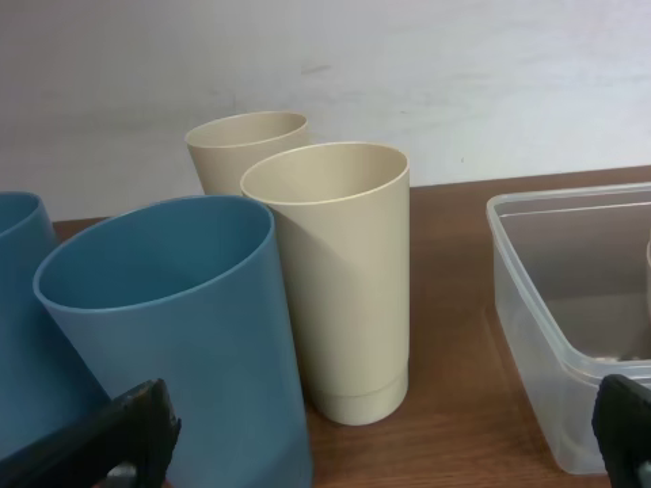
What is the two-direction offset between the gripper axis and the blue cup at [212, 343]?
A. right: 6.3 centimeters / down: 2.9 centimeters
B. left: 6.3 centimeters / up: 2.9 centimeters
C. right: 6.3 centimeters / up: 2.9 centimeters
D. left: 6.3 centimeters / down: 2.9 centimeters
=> D
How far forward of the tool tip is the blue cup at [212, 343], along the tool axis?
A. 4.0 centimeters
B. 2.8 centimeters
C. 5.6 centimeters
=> C
